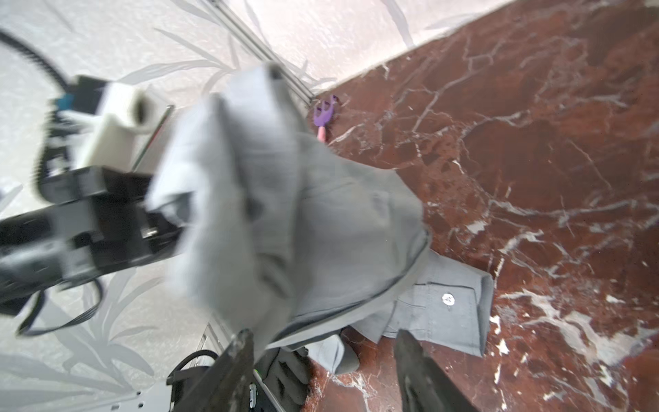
Depth of pixel column 191, row 318 from the viewer? [centimeters] Round it. Leave out the unit.
Answer:
68
Determine whether pixel column 91, row 215 or pixel column 56, row 163 is closer to the camera.
Answer:
pixel column 91, row 215
Does pixel column 507, row 229 lie beyond 10 centimetres of the camera? Return a boolean.
Answer:
true
